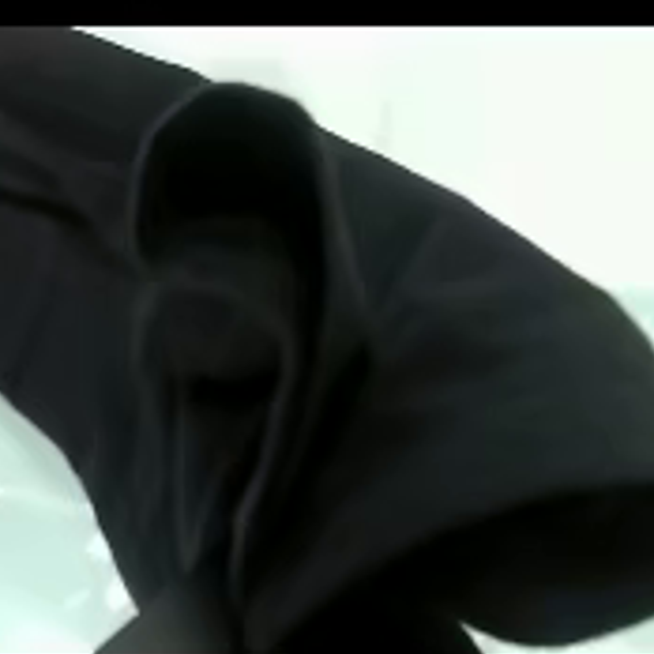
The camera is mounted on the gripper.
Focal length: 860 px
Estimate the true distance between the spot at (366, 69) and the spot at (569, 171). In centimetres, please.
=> My estimate is 8.9 centimetres.
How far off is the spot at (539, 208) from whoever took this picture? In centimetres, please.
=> It's 32.5 centimetres away.
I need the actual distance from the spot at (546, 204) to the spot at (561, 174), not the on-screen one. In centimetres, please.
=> They're about 1.1 centimetres apart.
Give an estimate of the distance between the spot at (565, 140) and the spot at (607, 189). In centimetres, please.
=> roughly 2.3 centimetres
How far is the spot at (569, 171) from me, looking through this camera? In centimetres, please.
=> I'd estimate 32.0 centimetres.
